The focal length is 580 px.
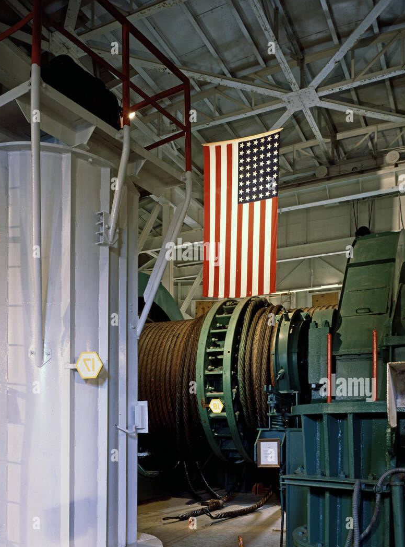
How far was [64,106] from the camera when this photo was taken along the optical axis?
4488 millimetres

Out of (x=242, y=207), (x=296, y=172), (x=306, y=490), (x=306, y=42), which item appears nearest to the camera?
(x=306, y=490)

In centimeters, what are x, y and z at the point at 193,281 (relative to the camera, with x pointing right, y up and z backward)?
(-34, -30, -2276)

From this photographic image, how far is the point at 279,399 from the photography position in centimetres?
732

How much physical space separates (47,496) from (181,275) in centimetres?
1817

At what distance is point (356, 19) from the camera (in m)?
10.7

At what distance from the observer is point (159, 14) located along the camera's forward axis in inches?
411

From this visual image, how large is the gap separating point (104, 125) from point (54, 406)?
92.1 inches

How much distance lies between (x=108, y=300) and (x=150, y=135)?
8802mm

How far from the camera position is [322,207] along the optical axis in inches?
724

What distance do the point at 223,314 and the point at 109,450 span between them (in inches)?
191

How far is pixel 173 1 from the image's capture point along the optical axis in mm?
9017

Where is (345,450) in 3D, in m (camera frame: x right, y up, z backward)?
(1.11, -1.37, -4.51)

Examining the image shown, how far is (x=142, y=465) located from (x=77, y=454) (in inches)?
203

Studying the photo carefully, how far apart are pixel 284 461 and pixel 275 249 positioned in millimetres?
2938

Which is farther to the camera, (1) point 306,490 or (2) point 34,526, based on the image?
(1) point 306,490

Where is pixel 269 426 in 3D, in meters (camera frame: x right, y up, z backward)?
(0.79, -1.80, -6.84)

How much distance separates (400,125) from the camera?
46.3ft

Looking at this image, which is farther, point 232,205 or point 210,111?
point 210,111

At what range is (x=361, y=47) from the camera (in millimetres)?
11242

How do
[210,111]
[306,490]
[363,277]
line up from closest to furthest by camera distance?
[306,490] < [363,277] < [210,111]

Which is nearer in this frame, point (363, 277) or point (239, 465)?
point (363, 277)

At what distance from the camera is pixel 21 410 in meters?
4.41
